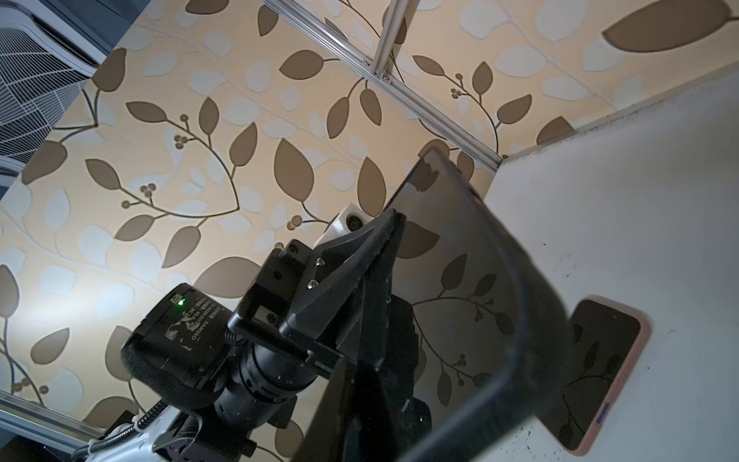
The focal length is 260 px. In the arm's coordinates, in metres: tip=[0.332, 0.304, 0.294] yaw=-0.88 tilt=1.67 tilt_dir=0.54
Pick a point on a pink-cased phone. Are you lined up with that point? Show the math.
Pink-cased phone: at (629, 361)
Where the gripper would land if lowered straight down: below the picture
Error right in the picture ~ 0.043 m
Error up in the picture ~ 0.133 m
Picture right, in the arm's axes = (cos(yaw), sin(yaw)) = (cos(-0.88), sin(-0.88)) = (0.637, -0.771)
Picture up, in the arm's axes = (-sin(yaw), cos(yaw)) = (0.771, 0.637)
Move = error right * picture right + error up * picture up = 0.043 * (0.637, -0.771) + 0.133 * (0.771, 0.637) = (0.130, 0.052) m
Goal = tip + move = (0.332, 0.304) + (0.130, 0.052) = (0.462, 0.356) m
Length of the move = sqrt(0.130**2 + 0.052**2) = 0.140 m
Lined up (within 0.02 m)? 0.140 >= 0.02, so no
